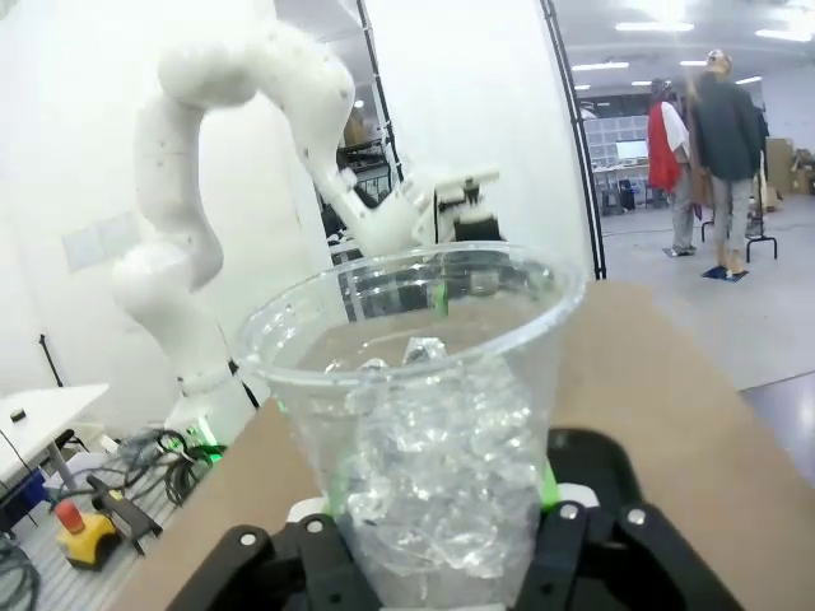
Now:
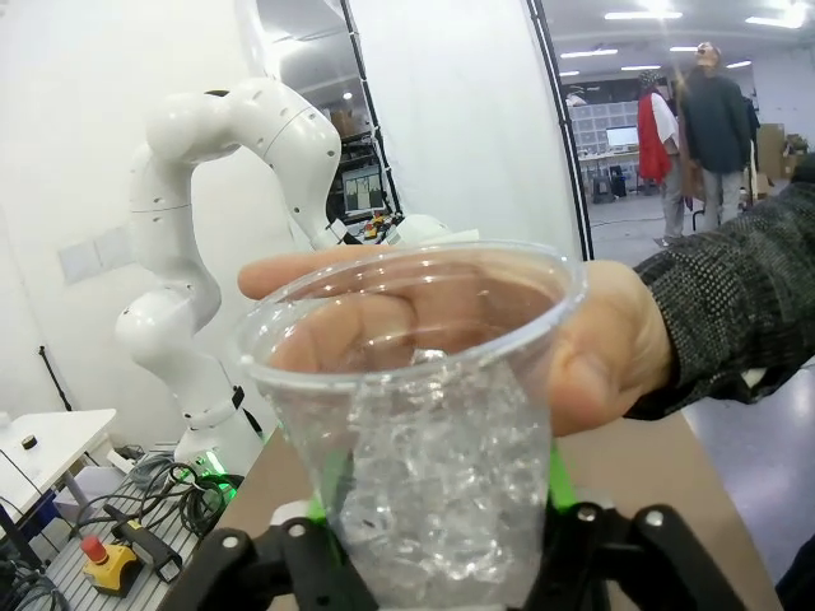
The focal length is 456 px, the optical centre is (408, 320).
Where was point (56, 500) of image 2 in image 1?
[46, 485]
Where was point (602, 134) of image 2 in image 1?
[612, 147]
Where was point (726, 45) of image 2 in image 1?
[736, 58]
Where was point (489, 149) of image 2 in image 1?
[501, 147]
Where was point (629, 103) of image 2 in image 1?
[639, 117]
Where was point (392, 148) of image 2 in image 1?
[403, 143]
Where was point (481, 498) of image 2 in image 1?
moved
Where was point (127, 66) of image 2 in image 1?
[141, 52]
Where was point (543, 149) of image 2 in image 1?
[554, 148]
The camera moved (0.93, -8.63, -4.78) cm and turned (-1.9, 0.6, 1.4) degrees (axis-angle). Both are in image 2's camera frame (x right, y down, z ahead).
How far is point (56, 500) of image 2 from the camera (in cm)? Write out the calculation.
In image 1: (46, 485)
Lens distortion: too large to triangulate
Depth by eye ≈ 115.6 cm
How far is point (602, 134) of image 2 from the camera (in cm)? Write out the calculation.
In image 1: (612, 147)
Lens distortion: too large to triangulate
Depth by eye ≈ 554.8 cm
